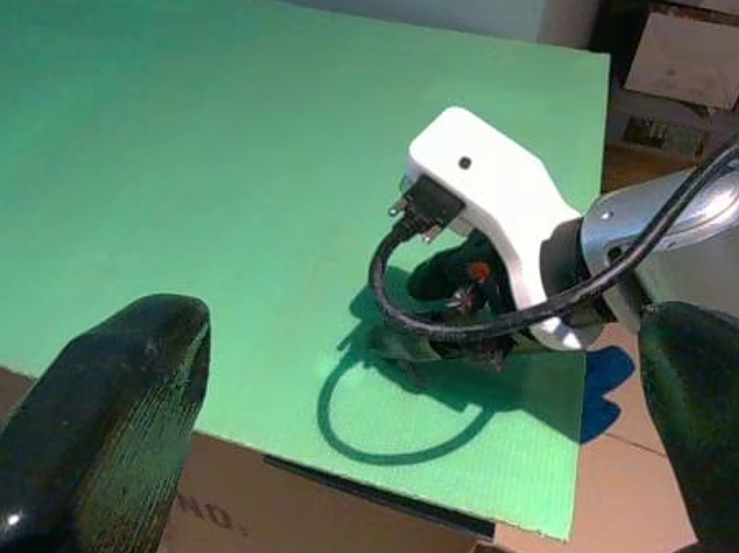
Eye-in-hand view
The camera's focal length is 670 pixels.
Operator: Depth-wise, how much farther is the surface at (260, 214) than the surface at (660, 313)? Round it.
Robot: 0.34 m
Operator: More than 0.1 m between the camera and the surface at (163, 496)? True or false?
Robot: false
Operator: Determine the additional camera distance of the surface at (520, 524) over the surface at (728, 496). Round it.
Robot: 0.24 m
Operator: Could you estimate how far the surface at (721, 91) is from the camera? Round it.
Robot: 0.90 m
Operator: What depth does the camera see the surface at (283, 213) at? Round it.
Robot: 0.44 m
Operator: Please compute the straight-line distance between the surface at (721, 91) and the surface at (260, 214). Round it.
Robot: 0.74 m
Operator: From the surface at (283, 213), how far is the surface at (728, 496)? Round it.
Robot: 0.38 m
